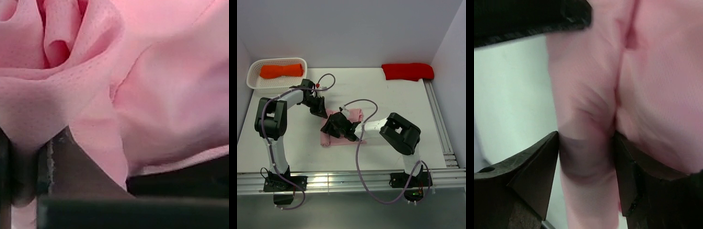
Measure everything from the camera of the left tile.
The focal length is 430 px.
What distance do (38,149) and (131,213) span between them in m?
0.071

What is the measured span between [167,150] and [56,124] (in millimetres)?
108

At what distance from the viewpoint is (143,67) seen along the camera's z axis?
18.1 centimetres

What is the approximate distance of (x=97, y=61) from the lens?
0.119 metres

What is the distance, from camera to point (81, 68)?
11.7 centimetres

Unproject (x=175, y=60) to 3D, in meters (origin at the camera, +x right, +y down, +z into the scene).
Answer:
(0.026, -0.024, 0.192)

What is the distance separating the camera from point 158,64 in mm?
186

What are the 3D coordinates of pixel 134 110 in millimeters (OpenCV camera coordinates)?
(8, -2, 189)

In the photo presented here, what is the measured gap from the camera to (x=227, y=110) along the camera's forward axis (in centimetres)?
22.5

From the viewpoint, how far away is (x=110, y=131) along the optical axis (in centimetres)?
18.1

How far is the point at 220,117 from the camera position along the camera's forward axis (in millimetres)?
223

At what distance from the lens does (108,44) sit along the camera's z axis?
0.125m

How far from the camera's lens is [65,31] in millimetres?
123

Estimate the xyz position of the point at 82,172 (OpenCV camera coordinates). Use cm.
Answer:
(-0.7, 1.2, 8.8)
